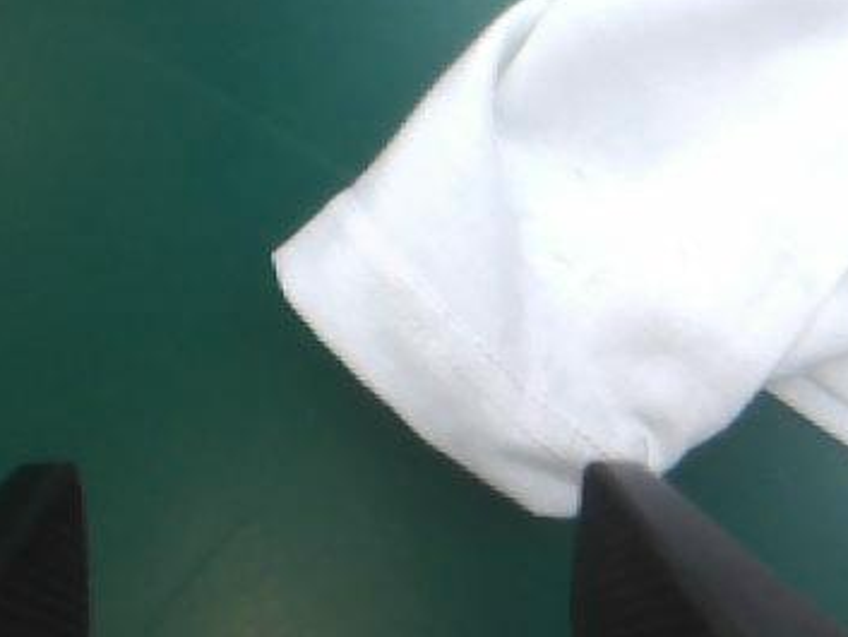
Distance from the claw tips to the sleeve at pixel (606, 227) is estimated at 13 centimeters.
